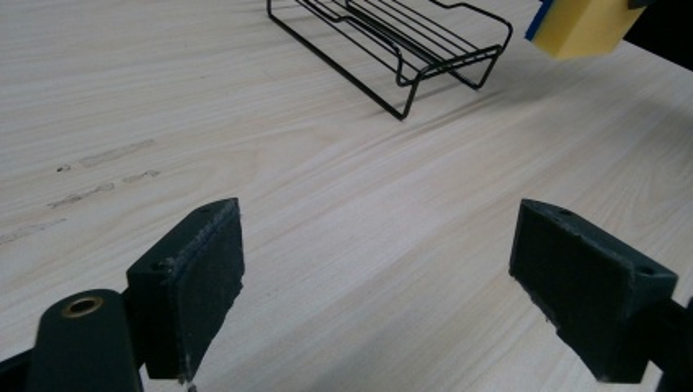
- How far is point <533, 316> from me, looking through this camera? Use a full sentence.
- In camera coordinates, point <533, 316> has a depth of 184 millimeters.
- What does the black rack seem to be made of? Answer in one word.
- Metal
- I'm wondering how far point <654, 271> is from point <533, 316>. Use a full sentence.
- Point <533, 316> and point <654, 271> sit about 136 millimeters from each other.
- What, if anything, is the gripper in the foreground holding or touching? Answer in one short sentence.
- The gripper isn't holding anything.
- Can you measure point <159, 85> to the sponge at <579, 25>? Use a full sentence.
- Going straight from point <159, 85> to the sponge at <579, 25> covers 298 millimeters.
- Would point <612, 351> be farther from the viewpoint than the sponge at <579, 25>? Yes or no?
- No
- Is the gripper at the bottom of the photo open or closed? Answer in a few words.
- It is open.
